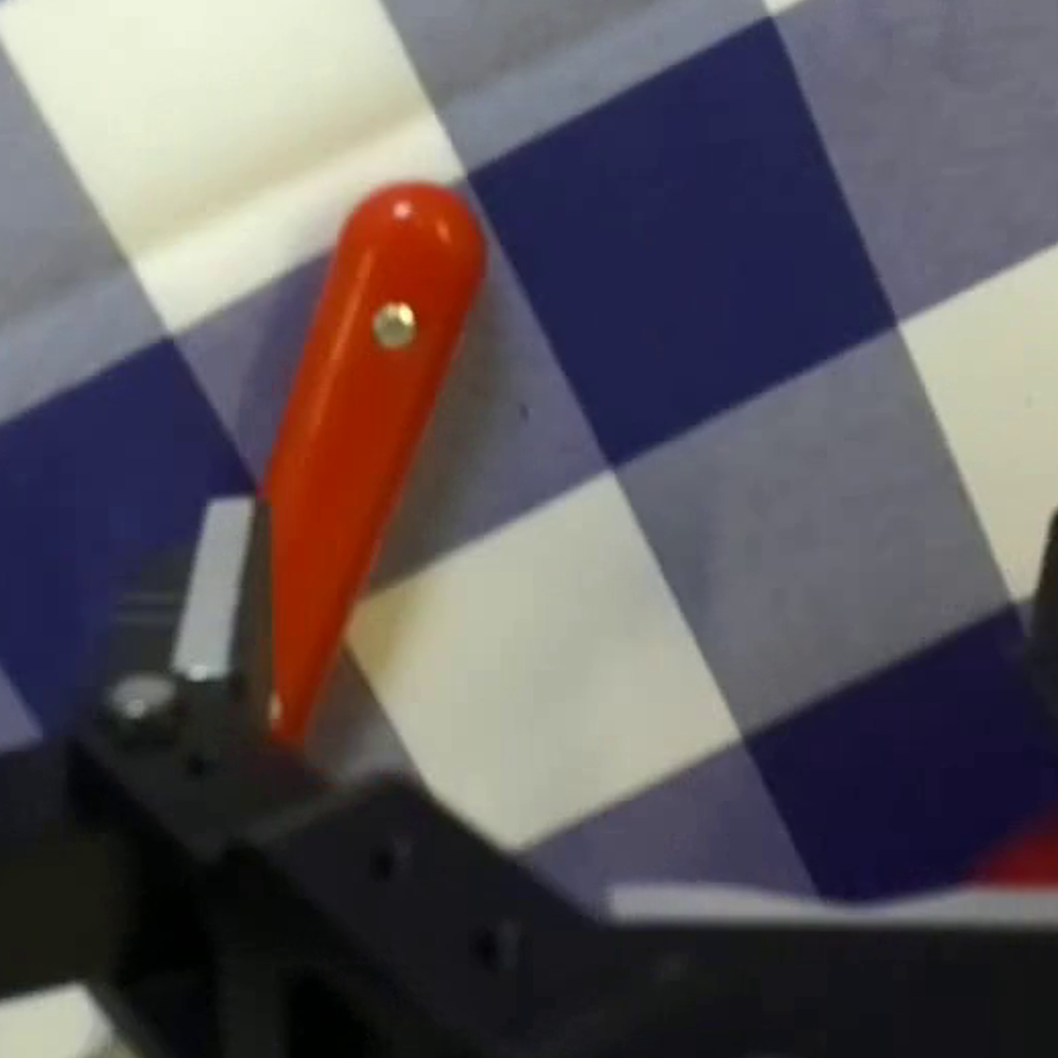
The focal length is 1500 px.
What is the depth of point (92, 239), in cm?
17.8
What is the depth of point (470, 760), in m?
0.201
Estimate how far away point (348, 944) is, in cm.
8.5
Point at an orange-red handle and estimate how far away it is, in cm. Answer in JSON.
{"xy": [411, 252], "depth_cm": 17.1}
